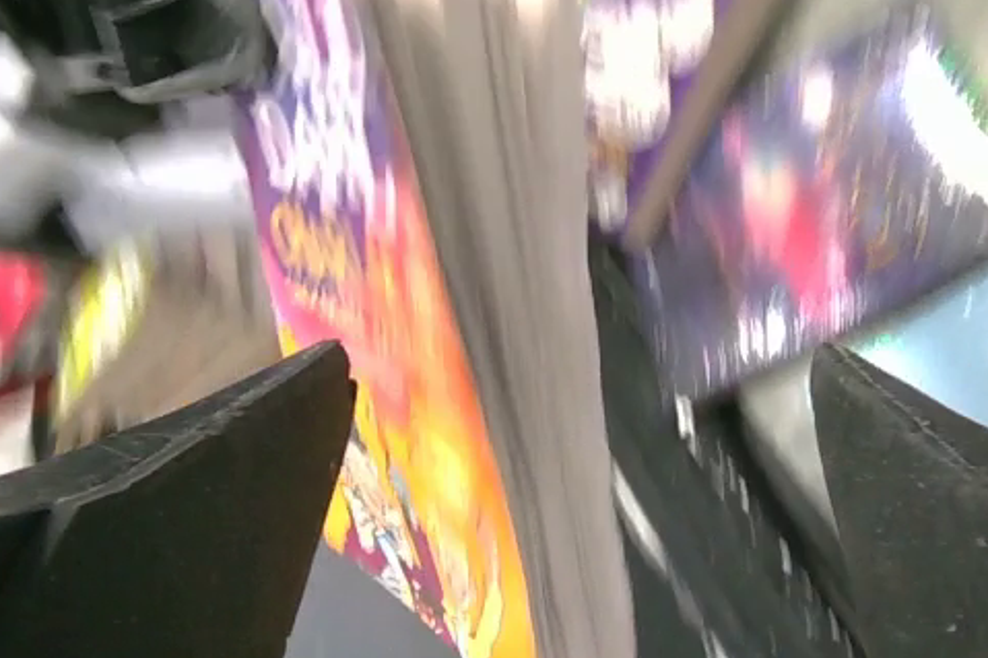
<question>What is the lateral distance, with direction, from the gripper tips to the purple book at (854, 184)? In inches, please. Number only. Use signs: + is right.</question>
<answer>5.2</answer>
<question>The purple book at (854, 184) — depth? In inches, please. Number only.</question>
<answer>16.6</answer>
